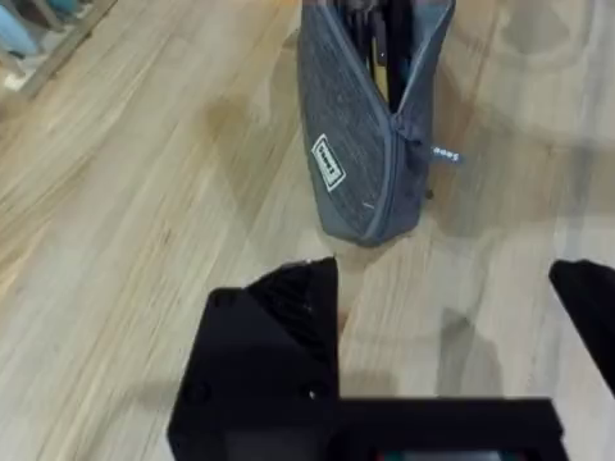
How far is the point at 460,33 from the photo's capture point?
0.437 metres

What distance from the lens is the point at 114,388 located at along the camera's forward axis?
0.315m

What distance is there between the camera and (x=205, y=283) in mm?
343

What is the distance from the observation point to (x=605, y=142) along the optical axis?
1.312 feet

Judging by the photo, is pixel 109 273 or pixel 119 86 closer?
pixel 109 273

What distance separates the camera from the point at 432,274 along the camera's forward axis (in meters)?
0.351

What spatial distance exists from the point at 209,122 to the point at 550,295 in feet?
1.000

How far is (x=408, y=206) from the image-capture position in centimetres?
32.6

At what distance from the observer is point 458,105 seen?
408mm

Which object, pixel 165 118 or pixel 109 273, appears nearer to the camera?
pixel 109 273

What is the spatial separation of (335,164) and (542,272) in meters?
0.185

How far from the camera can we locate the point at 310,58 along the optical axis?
340 mm

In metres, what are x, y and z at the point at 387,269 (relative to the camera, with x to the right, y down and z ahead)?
(0.061, 0.030, 0.351)

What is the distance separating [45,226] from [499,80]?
15.62 inches

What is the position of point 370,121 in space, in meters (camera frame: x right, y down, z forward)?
(0.040, -0.069, 0.293)

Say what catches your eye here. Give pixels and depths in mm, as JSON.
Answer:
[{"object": "bag", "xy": [356, 141], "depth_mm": 306}]

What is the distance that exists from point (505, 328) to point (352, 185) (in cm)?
15.7

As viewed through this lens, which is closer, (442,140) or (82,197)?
(82,197)
